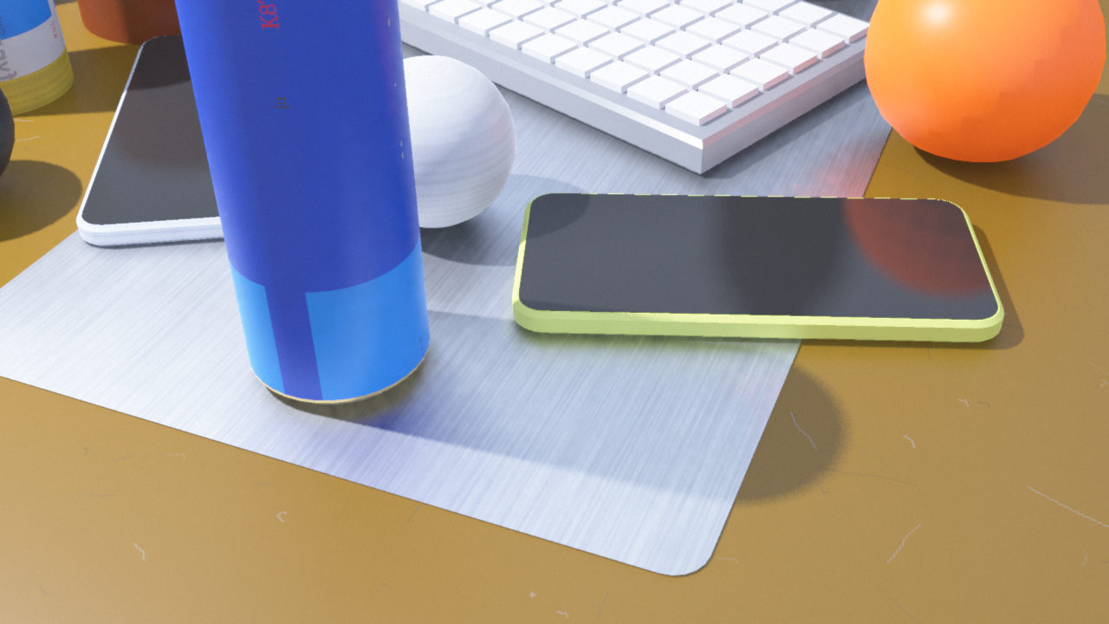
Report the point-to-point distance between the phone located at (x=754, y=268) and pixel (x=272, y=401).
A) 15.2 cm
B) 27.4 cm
A)
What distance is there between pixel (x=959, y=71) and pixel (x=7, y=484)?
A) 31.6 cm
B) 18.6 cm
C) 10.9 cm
A)
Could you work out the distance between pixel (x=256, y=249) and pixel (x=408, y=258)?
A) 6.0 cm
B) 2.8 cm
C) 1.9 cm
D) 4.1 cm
D)
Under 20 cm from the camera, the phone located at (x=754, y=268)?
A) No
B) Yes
A)
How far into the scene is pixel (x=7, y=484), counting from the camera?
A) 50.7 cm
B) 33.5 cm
B)
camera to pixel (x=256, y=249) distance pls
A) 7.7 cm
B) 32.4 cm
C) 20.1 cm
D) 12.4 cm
B)
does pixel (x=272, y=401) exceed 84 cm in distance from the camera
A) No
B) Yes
A)
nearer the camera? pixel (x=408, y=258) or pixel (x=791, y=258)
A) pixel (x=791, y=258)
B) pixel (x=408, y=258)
B)
